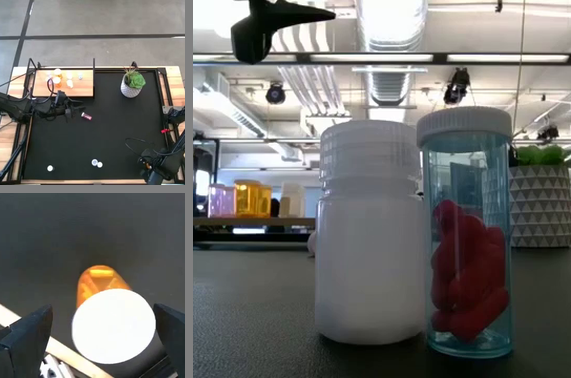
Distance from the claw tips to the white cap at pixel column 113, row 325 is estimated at 1.2 centimeters.
